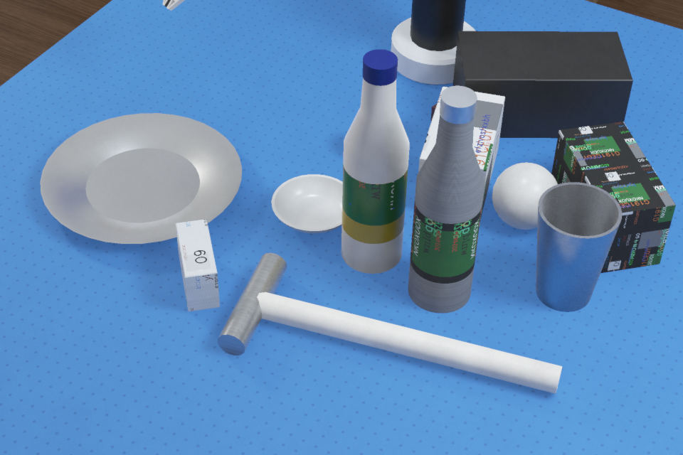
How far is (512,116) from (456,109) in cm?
33.0

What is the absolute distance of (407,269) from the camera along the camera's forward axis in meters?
1.186

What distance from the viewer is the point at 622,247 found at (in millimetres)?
1165

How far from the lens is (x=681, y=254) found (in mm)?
1206

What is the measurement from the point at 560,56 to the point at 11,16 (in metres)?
2.189

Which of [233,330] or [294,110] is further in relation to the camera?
[294,110]

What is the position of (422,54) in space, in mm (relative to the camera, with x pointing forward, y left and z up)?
(1388, -93, 197)

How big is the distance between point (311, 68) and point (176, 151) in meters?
0.214

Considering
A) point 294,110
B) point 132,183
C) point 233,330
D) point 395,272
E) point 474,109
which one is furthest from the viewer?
point 294,110

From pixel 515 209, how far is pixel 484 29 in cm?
37.4

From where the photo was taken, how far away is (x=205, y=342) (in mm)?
1113

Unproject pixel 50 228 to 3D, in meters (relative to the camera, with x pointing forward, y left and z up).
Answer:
(1.220, 0.291, -0.001)

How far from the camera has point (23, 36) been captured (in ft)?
10.198

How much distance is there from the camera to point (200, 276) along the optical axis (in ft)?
3.647

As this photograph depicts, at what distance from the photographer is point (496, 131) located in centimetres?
124.2

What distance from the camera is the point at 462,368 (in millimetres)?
1082

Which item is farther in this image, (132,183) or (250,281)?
(132,183)

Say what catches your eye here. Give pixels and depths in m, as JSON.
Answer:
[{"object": "plate", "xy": [140, 178], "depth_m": 1.271}, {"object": "box", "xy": [625, 181], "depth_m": 1.164}]
